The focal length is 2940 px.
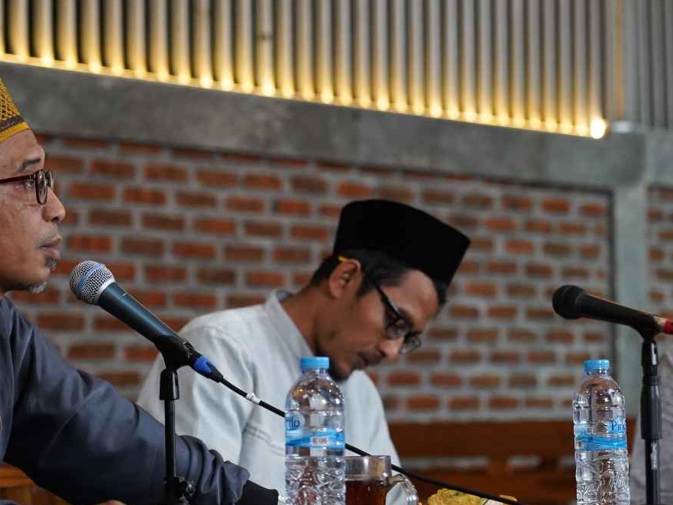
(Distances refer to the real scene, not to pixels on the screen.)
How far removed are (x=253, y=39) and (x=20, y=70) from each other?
4.43ft

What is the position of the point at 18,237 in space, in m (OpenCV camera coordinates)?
(-0.45, -0.02, 4.20)

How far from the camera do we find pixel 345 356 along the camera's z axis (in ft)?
19.1

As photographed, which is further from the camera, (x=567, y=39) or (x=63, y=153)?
(x=567, y=39)

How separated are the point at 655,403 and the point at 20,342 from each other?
1.06m

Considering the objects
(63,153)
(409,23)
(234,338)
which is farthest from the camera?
(409,23)

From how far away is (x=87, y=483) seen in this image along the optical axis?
4483mm

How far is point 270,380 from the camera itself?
5.81 meters

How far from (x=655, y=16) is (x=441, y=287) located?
5.95 m

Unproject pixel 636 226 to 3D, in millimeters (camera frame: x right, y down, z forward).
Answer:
(1149, -99, 11248)

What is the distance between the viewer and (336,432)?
3786 millimetres

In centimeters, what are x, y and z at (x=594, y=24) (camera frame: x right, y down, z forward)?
(99, -87, 1126)

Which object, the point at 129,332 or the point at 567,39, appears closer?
the point at 129,332

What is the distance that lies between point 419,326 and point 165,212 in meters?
3.53

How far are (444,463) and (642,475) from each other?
4.25 m

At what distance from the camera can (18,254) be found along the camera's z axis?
4.20m

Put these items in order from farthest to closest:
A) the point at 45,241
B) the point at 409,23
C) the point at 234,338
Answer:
the point at 409,23 > the point at 234,338 > the point at 45,241

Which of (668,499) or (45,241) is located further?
(668,499)

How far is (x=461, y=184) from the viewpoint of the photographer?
1049cm

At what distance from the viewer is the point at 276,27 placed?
9.74 metres

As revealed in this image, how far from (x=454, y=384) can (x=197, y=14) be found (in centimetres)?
183

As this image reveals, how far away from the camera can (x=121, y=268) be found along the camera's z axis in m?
9.01

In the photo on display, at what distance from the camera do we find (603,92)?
1125cm
